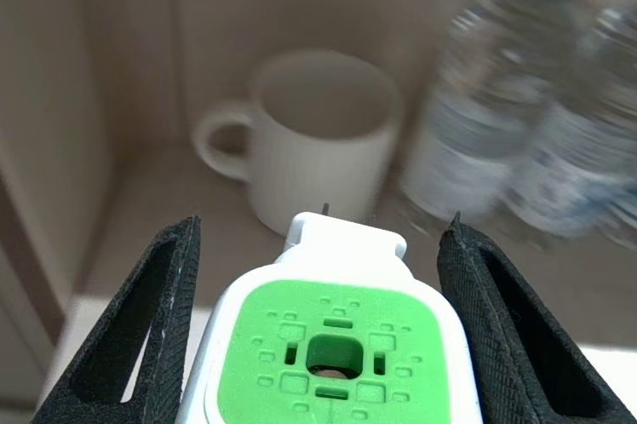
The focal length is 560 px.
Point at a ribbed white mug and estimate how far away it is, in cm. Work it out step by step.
Location: (322, 111)
Opposite edges: (249, 200), (383, 74)
Size in pixels = √((383 - 249)² + (200 - 74)²) = 184 px
Physical size ≈ 12.4 cm
Distance from the camera = focal length · physical size / size in pixels = 560 · 12.4 / 184 = 37.7 cm
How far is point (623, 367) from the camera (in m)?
0.346
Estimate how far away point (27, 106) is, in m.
0.284
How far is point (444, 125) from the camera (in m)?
0.340
